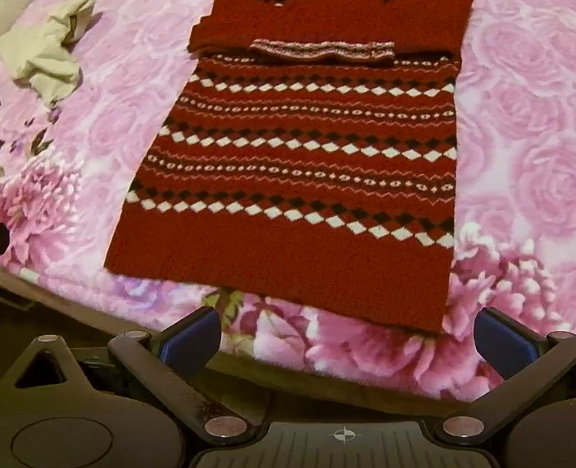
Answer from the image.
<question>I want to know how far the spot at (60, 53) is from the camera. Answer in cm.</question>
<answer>66.2 cm.</answer>
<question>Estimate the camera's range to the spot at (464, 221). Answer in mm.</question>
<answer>410 mm from the camera.</answer>
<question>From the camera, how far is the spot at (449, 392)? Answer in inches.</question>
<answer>Looks like 13.6 in.</answer>
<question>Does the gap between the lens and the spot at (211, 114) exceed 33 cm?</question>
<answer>Yes</answer>
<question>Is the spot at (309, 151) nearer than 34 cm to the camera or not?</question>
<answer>No</answer>
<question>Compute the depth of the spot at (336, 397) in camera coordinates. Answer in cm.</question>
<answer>39.7 cm or so.</answer>
